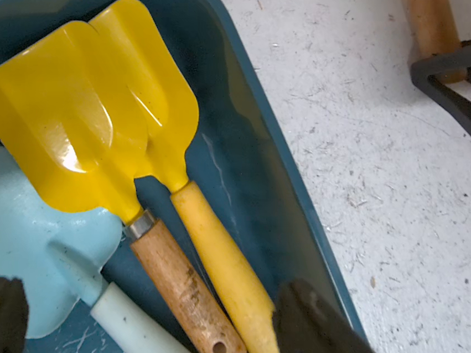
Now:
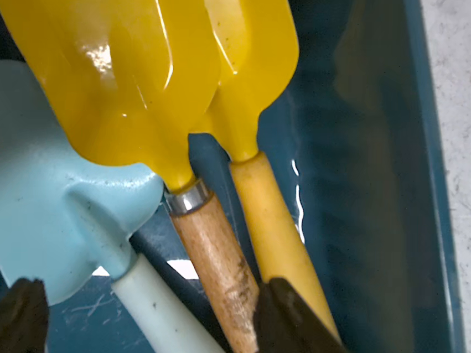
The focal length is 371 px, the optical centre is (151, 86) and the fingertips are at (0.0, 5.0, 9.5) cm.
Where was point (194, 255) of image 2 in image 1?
[150, 271]
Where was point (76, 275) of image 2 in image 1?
[61, 309]
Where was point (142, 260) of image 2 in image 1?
[111, 285]
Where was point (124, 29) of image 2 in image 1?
[73, 110]
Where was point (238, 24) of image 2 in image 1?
[154, 90]
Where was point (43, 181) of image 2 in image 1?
[27, 236]
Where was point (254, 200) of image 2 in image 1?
[190, 218]
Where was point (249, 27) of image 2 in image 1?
[162, 91]
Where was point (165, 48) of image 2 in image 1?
[105, 117]
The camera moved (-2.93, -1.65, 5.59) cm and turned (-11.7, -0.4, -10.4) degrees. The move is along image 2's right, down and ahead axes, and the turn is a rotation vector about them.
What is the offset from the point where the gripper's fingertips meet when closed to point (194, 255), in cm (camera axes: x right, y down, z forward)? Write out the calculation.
Same point in image 1: (150, 271)
Lens distortion: small
Corrected for the turn = (150, 271) rotated by (11.7, 0.4, 10.4) degrees = (128, 182)
Disparity in y = 182 - 255 = -73 px
Pixels from centre = 182 - 86 = 96 px
Depth = (focal length * move down - pixels from centre * move ahead) / disparity = (371 * (-1.65) - 96 * 5.59) / (-73) = (-612.15 - 536.64) / (-73) = -1148.79 / (-73) = 15.7 cm
Right of the camera: about 1.8 cm
Down from the camera: about 6.7 cm
From the fingertips = (right, down, depth) - fingertips = (1.8, 6.7, 15.7) - (0.0, 5.0, 9.5) = (1.8, 1.7, 6.2) cm
Between the fingers? no
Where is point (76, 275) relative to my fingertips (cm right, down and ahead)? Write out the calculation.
Same point in image 1: (61, 309)
Lens distortion: small
Corrected for the turn = (61, 309) rotated by (11.7, 0.4, 10.4) degrees = (43, 199)
Disparity in y = 199 - 275 = -76 px
Pixels from centre = 199 - 86 = 113 px
Depth = (focal length * move down - pixels from centre * move ahead) / disparity = (371 * (-1.65) - 113 * 5.59) / (-76) = (-612.15 - 631.67) / (-76) = -1243.82 / (-76) = 16.4 cm
Right of the camera: about -3.3 cm
Down from the camera: about 7.8 cm
From the fingertips = (right, down, depth) - fingertips = (-3.3, 7.8, 16.4) - (0.0, 5.0, 9.5) = (-3.3, 2.8, 6.9) cm
Between the fingers? no
